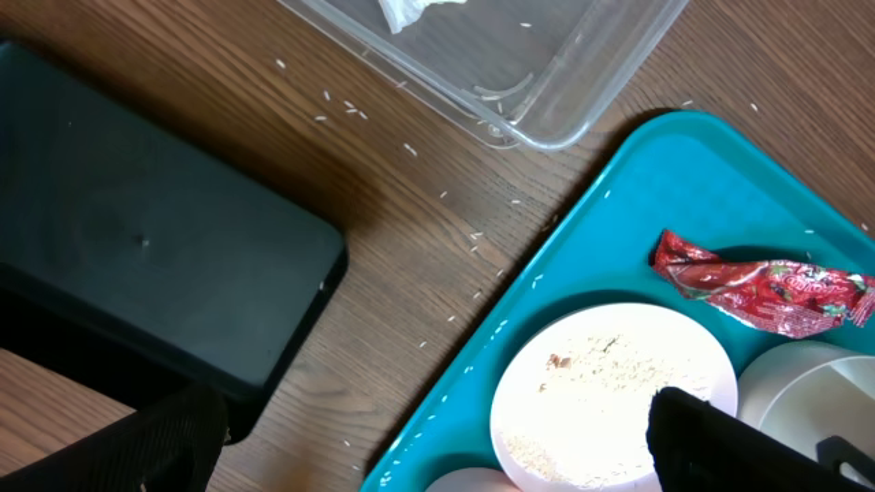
**What's the fingertip-to-target distance if the target is the white bowl @ (661, 327)? A rough figure will do.**
Roughly 28 cm.

**What distance is the red foil wrapper from the robot's fingertips? A rough figure will do.**
Roughly 31 cm.

